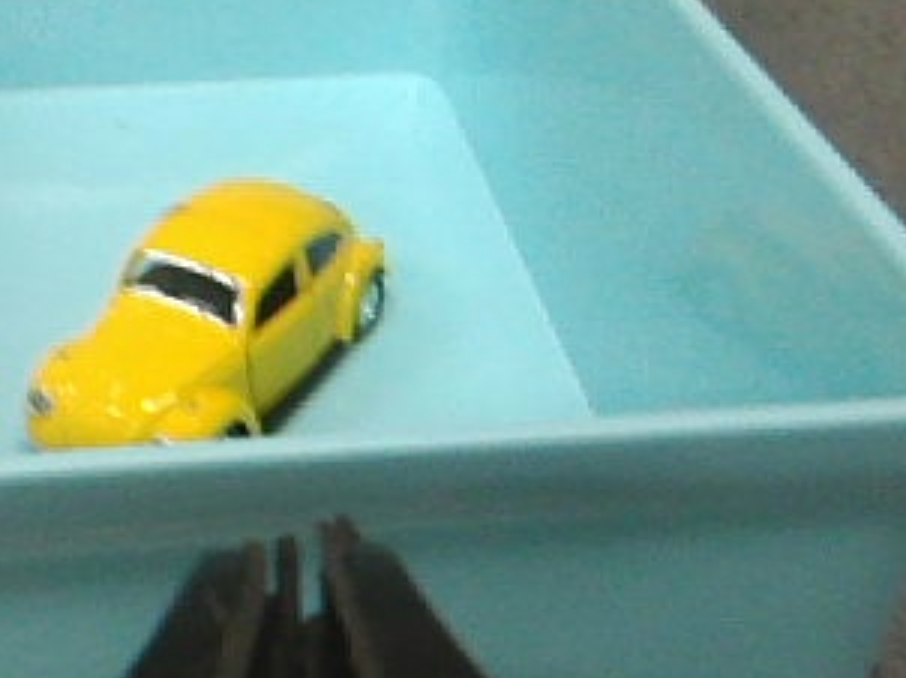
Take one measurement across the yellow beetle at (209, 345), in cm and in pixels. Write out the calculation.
Real span ≈ 4.6 cm
Opposite edges: (130, 259), (268, 409)
Span in pixels = sqrt((268 - 130)^2 + (409 - 259)^2) = 204 px
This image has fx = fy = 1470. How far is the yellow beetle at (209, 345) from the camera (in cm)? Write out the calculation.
Distance = focal length * real span / span in pixels = 1470 * 4.6 / 204 = 33.1 cm
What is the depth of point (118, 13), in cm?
46.4
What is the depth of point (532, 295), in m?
0.380
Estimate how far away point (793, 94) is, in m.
0.486
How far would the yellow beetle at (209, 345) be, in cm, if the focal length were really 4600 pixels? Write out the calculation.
Distance = focal length * real span / span in pixels = 4600 * 4.6 / 204 = 103.7 cm
